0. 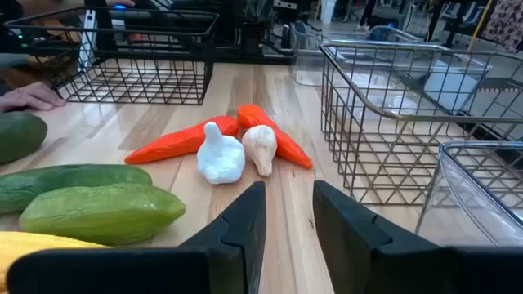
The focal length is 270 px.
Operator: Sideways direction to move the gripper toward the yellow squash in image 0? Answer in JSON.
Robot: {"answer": "left"}
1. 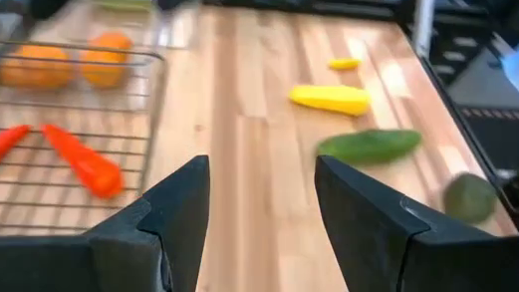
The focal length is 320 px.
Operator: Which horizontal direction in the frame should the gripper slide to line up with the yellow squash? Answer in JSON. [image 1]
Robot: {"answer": "right"}
